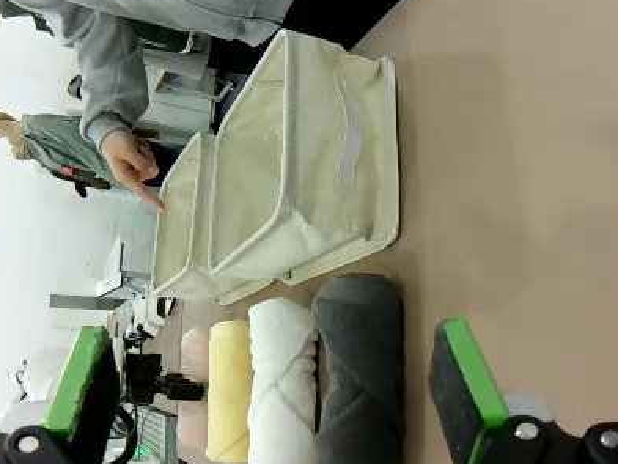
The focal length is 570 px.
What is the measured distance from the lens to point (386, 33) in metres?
0.65

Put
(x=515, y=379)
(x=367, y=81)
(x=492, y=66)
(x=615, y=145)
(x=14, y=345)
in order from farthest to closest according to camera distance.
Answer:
(x=14, y=345) > (x=367, y=81) > (x=492, y=66) > (x=515, y=379) > (x=615, y=145)

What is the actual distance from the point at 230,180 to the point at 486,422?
0.71 meters

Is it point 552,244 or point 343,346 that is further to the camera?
point 343,346

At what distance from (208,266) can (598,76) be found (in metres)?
0.53

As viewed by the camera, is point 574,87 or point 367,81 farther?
point 367,81

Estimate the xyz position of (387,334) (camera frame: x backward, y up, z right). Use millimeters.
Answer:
(-515, -94, 72)

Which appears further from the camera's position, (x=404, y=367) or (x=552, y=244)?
(x=404, y=367)

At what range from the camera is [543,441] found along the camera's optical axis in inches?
3.68

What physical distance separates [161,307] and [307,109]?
195.8 centimetres

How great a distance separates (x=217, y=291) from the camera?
0.90 meters

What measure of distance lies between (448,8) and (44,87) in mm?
6539

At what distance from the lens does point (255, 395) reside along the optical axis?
0.65m

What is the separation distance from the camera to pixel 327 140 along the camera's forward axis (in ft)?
1.82

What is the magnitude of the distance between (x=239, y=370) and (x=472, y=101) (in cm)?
51.1

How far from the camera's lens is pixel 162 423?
7.003ft

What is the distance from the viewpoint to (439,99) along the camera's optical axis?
0.54m

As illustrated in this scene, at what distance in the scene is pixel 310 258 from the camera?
0.63m

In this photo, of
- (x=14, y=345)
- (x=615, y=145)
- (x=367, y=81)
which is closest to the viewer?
(x=615, y=145)

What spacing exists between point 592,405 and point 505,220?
163 mm

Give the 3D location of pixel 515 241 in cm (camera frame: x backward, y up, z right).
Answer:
(-42.4, -0.9, 15.9)

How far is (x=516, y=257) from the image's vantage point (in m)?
0.42

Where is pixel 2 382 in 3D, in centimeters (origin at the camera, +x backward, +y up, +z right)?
(-448.7, -139.5, -271.1)
